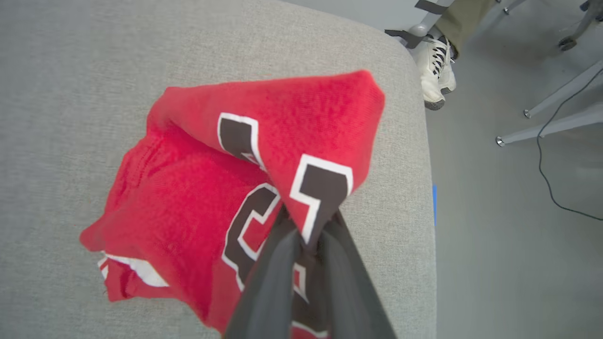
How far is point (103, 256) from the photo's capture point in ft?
0.607

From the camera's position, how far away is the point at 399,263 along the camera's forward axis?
0.809 feet

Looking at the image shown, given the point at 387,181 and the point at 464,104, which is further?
the point at 464,104

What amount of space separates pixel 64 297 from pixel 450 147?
1.096 meters

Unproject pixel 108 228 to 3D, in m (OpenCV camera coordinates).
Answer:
(-0.129, 0.039, 0.153)

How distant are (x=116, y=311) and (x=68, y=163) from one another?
0.132 m

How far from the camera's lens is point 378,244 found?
0.244 meters

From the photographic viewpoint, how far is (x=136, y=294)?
0.182 metres

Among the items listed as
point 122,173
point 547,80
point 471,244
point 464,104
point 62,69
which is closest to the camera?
point 122,173

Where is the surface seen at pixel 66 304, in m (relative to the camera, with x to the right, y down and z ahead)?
(-0.186, 0.108, 0.174)

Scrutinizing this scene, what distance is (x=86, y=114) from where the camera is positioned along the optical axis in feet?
0.674

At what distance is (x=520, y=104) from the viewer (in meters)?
1.041

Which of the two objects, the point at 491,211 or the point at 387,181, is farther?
the point at 491,211

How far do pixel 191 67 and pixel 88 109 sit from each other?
0.102 m

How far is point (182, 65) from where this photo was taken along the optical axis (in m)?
0.241

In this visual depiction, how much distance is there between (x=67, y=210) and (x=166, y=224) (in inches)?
4.39

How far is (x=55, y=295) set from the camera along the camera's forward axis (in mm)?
173
